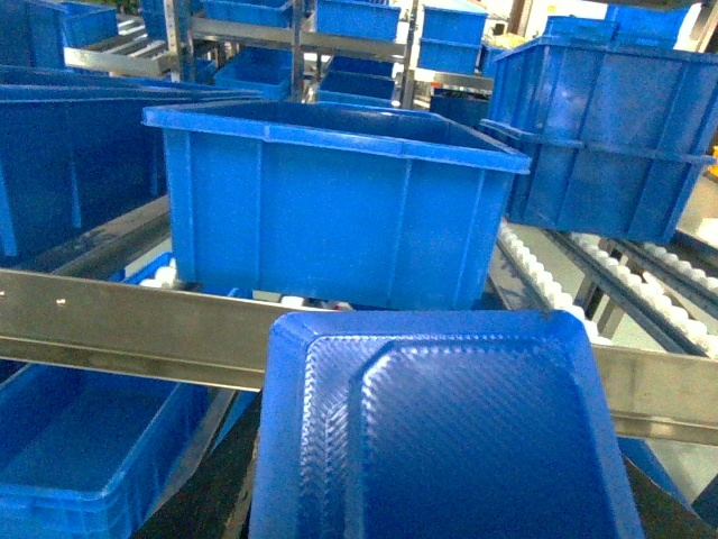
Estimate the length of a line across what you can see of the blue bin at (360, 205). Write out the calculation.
Physical size ≈ 30.4 cm
Opposite edges: (171, 188), (499, 218)
Size in the image = √((499 − 171)² + (218 − 188)²) = 329 px
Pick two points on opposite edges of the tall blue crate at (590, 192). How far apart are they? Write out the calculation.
Physical size ≈ 16.3 cm
Opposite edges: (584, 232), (598, 144)
Size in the image = √((598 − 584)² + (232 − 144)²) = 89 px
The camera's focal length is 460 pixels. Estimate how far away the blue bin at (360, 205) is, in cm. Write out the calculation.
Distance from the camera = focal length × physical size ÷ size in the image = 460 × 30.4 ÷ 329 = 42.5 cm
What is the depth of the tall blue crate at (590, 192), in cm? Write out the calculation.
Distance from the camera = focal length × physical size ÷ size in the image = 460 × 16.3 ÷ 89 = 84.2 cm
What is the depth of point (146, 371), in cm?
41.2
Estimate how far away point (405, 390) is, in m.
0.07
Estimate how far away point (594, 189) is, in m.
0.83
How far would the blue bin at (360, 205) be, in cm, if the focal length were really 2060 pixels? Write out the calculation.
Distance from the camera = focal length × physical size ÷ size in the image = 2060 × 30.4 ÷ 329 = 190.3 cm
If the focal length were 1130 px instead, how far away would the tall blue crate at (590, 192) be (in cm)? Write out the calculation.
Distance from the camera = focal length × physical size ÷ size in the image = 1130 × 16.3 ÷ 89 = 207.0 cm
